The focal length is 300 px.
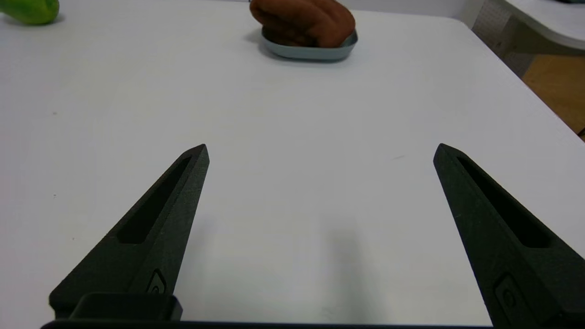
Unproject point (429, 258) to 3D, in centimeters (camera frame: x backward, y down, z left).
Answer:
(-20.5, 6.4, -9.3)

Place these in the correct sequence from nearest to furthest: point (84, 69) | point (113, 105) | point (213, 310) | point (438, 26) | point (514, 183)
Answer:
point (213, 310), point (514, 183), point (113, 105), point (84, 69), point (438, 26)

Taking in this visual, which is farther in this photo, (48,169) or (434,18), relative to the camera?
(434,18)

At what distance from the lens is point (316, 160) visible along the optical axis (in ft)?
0.877

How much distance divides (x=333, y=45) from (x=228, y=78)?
0.464 ft

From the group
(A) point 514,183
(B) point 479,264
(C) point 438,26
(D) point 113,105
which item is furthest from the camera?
(C) point 438,26

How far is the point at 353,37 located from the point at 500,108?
0.673 feet

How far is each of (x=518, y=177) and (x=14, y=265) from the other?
39.2 cm

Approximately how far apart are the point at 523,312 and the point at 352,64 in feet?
1.243

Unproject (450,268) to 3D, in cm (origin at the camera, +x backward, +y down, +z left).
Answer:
(-20.0, 7.0, -10.6)

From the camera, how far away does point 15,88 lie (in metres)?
0.318

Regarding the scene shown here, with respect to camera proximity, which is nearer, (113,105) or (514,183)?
(514,183)

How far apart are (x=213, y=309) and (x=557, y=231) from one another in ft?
0.851

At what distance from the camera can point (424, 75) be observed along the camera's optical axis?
0.395m

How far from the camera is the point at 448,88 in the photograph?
37.3 centimetres

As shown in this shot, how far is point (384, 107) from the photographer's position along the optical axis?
33.4 centimetres

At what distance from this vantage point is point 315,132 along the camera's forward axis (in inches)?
11.66

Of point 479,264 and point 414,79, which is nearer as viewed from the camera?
point 479,264

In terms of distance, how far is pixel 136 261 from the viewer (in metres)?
0.068

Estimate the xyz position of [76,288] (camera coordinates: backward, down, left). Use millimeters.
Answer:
(-61, 25, 46)

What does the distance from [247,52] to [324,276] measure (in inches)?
12.91

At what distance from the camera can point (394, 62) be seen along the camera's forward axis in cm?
41.6

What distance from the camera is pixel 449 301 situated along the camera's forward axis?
0.185 metres
